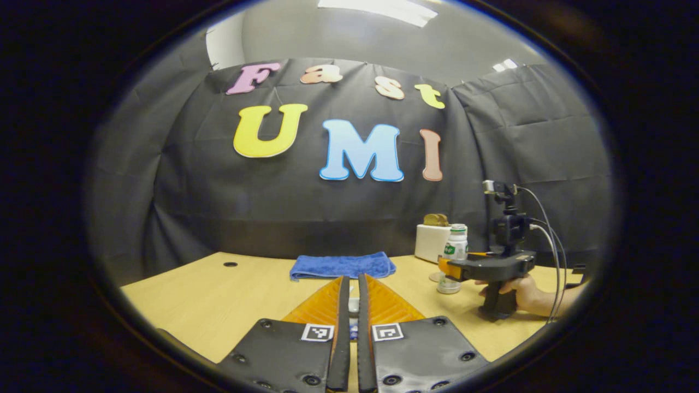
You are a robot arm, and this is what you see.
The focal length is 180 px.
**Please determine whether the pale disc located at (434, 277) is closer to the camera than the point at (264, 126). (yes/no)**
yes

**Given 200cm, is the point at (331, 185) nearer the camera than that? (yes/no)**
yes

**How long would a straight line from the pale disc located at (434, 277) to the point at (309, 290) be? I need it in centimeters. Number only.**
39.0

**the depth at the point at (386, 77)? I need it in centimeters. Number only.**
86.8

**Measure the point at (262, 197) to the point at (264, 126), straight line. I need it in centimeters. Number only.**
39.2

**The point at (252, 208) — depth? I need it in centimeters. Number only.**
64.8

